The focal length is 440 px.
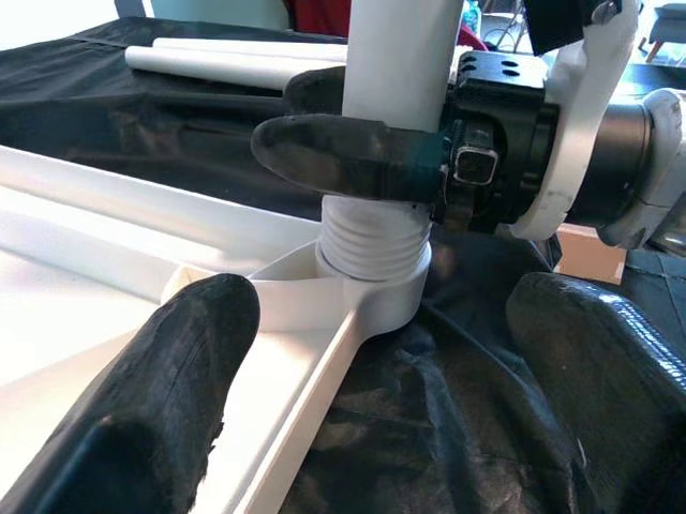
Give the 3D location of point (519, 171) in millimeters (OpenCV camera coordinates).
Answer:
(55, -28, 140)

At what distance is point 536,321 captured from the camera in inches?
3.56

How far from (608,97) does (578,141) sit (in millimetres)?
14

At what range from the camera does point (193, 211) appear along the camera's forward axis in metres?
0.241

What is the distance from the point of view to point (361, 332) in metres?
0.194

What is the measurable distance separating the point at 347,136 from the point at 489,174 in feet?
0.150

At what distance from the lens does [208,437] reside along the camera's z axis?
7.1 cm

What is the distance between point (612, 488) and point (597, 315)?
26 mm

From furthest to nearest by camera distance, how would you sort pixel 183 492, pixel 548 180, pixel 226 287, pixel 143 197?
pixel 143 197, pixel 548 180, pixel 226 287, pixel 183 492

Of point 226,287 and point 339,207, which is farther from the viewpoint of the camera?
point 339,207

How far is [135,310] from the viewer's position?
0.219 m

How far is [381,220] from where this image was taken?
16.6 cm

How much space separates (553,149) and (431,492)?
121mm

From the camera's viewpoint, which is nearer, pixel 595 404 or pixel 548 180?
pixel 595 404

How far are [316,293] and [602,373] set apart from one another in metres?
0.128

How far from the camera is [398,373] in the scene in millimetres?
187

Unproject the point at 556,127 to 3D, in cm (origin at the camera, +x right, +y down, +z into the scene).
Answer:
(6.5, -4.1, 13.5)

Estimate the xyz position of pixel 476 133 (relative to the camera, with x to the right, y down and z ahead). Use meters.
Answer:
(0.040, -0.039, 0.136)

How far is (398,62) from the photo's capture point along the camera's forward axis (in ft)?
0.466

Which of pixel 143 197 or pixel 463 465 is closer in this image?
pixel 463 465

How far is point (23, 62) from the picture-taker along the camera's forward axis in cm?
57.3

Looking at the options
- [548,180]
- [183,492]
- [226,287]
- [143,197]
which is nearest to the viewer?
[183,492]

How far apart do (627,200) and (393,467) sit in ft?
0.410
